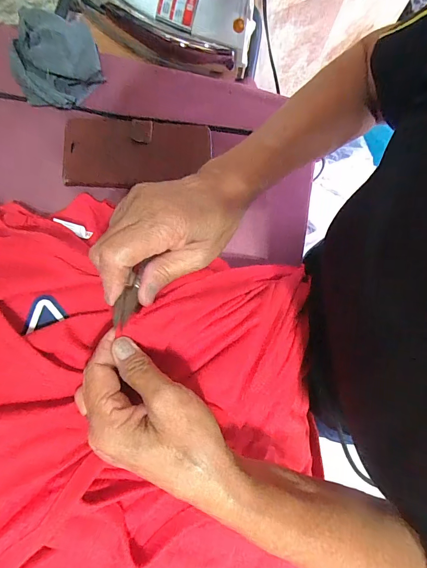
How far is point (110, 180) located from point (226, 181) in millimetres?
190

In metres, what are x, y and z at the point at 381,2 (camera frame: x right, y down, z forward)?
(0.334, -0.561, 0.658)

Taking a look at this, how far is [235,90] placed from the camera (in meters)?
0.431

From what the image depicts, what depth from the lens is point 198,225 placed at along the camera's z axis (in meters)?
0.234

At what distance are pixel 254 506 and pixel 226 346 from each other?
0.365 feet

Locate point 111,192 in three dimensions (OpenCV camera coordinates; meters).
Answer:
(-0.123, -0.111, 0.397)

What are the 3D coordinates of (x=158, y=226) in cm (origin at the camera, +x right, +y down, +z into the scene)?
(-3.6, -3.8, 21.7)

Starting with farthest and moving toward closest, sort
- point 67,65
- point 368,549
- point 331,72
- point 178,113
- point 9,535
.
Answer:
1. point 178,113
2. point 67,65
3. point 331,72
4. point 368,549
5. point 9,535

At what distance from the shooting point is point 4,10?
48.2 centimetres

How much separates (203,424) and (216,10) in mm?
473

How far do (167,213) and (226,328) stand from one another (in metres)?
0.112

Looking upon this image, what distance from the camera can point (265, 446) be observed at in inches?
12.07

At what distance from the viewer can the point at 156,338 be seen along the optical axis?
248 millimetres

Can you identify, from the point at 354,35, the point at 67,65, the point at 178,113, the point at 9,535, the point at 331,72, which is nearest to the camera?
the point at 9,535

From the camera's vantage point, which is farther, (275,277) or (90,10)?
(90,10)

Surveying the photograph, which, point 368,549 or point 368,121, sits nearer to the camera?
point 368,549

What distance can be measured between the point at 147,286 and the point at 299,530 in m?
0.188

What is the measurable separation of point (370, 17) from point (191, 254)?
763mm

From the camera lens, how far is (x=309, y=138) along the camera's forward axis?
309mm

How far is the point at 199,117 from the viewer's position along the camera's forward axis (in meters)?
0.418

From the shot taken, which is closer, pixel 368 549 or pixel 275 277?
pixel 368 549

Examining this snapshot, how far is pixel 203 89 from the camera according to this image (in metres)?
0.424

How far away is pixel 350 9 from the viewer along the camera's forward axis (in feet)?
2.073
